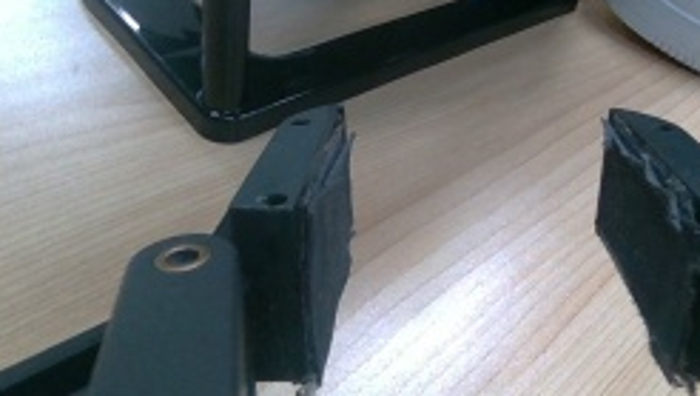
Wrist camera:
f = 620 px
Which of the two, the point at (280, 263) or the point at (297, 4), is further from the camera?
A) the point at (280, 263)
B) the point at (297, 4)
B
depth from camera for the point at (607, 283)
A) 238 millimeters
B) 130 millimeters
A
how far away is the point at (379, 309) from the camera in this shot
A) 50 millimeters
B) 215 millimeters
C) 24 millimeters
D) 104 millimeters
B
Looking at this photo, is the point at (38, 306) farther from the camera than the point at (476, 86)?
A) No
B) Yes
A
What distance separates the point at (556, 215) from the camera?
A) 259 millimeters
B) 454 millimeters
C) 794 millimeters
A
